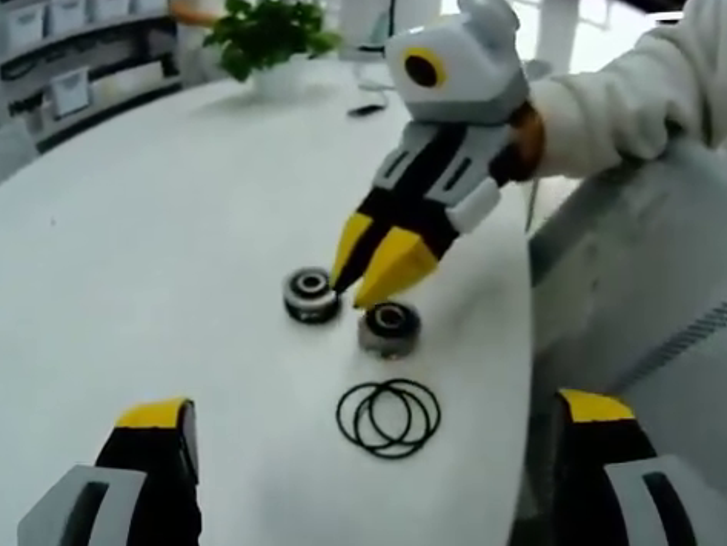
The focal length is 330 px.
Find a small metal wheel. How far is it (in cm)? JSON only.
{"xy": [309, 299], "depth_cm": 22.2}
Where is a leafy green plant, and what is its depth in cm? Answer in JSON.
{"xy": [258, 34], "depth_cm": 62.3}
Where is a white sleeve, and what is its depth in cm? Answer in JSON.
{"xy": [610, 114], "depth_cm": 20.3}
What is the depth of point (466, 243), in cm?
31.4
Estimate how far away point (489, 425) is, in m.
0.169
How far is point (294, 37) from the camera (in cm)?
64.9
